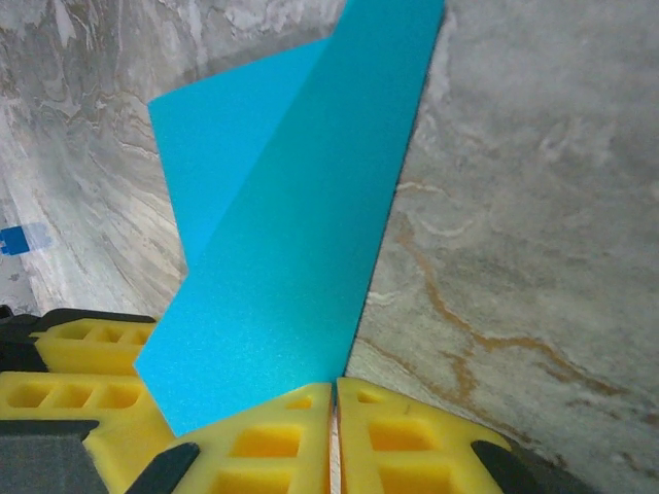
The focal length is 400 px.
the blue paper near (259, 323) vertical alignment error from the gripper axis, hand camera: up by 0.02 m
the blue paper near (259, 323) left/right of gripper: left
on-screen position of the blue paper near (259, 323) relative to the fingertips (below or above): above
